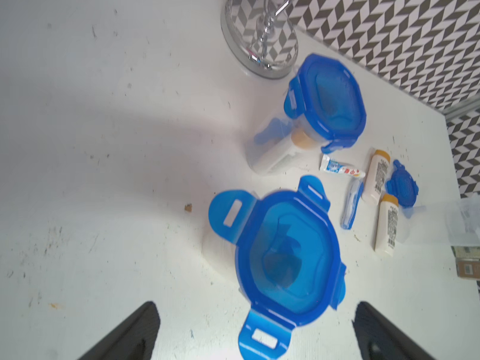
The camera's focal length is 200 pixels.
Depth-wise, along the approach, the white-blue toothpaste tube lies in front of the fingers by 29.9 centimeters.
Ignoring sideways offset, the white bottle is ahead of the fingertips along the gripper's axis by 31.8 centimeters.
The straight-line distance between the gripper tips and the toothbrush is 35.3 centimeters.
The lateral offset of the white bottle from the gripper fingertips is 26.0 centimeters to the right.
